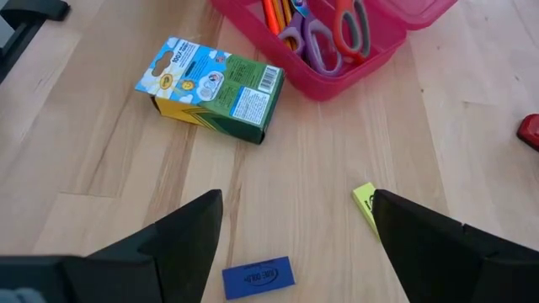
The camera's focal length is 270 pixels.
Prompt: Pushing the yellow eraser at (364, 193) from its right side in the image, would it travel toward the edge or the middle of the photo?
Response: the middle

Prompt: If the photo were read like a map with north at the top, which of the purple scissors or the blue eraser at (251, 279) would be further north?
Response: the purple scissors

Prompt: If a radar at the camera scanned the scene, which of the blue eraser at (251, 279) or the purple scissors would give the shorter echo delay?
Response: the blue eraser

Prompt: If a crop box centered on the yellow eraser at (364, 193) were slid until it was centered on the blue eraser at (251, 279), would it slide left or right?
Response: left

Prompt: If each object's y is its pixel distance from the top edge of the image, which is farther from zero, the blue eraser at (251, 279) or the purple scissors?
Response: the blue eraser

Prompt: First claim: the blue eraser at (251, 279) is closer to the camera than the purple scissors. Second claim: the purple scissors is closer to the camera than the blue eraser at (251, 279). Which should be rejected, the first claim or the second claim?
Response: the second claim

